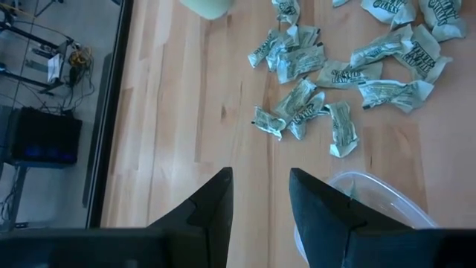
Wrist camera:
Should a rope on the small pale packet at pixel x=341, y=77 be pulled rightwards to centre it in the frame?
No
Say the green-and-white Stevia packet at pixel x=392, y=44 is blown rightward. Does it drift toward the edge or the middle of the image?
The edge
